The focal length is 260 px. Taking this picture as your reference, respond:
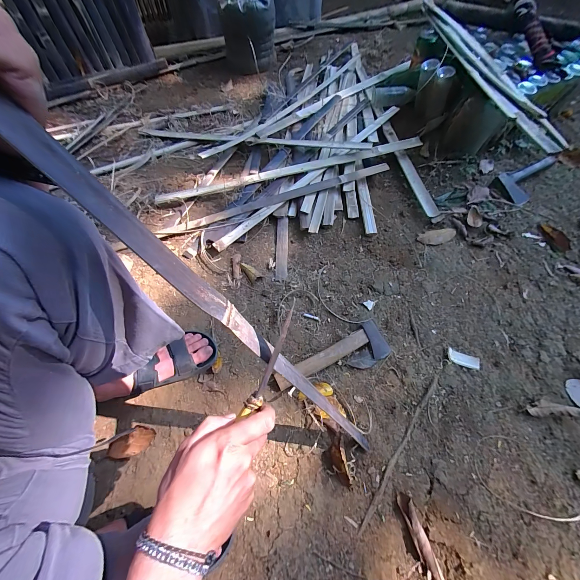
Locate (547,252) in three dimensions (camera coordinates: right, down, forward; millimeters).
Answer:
(765, -112, 778)

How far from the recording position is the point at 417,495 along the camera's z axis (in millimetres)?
495

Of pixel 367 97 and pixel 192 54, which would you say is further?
pixel 192 54

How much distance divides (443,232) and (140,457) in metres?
0.954

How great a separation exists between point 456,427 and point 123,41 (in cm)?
191.8

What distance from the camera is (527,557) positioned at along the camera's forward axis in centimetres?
45.5

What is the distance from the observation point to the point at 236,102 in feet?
3.797

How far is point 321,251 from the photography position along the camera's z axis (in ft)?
2.524

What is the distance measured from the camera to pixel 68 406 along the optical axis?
1.136ft

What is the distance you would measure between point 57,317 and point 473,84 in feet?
4.159

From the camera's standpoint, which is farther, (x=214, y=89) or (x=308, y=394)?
(x=214, y=89)

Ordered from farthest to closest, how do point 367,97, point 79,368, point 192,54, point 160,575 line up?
point 192,54 > point 367,97 > point 79,368 > point 160,575

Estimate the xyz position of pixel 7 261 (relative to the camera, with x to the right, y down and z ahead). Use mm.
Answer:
(-204, -21, 189)

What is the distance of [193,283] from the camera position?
0.252 m

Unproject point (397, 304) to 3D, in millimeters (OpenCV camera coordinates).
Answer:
(282, 37, 688)

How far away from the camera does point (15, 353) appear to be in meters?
0.225

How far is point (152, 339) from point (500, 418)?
720 mm

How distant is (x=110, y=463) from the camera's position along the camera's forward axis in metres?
0.511

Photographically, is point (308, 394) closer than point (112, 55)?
Yes

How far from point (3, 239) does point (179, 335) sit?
1.042ft

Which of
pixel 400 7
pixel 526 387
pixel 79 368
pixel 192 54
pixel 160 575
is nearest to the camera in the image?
pixel 160 575

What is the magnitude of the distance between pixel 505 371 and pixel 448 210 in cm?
50.2

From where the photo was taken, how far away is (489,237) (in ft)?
2.600
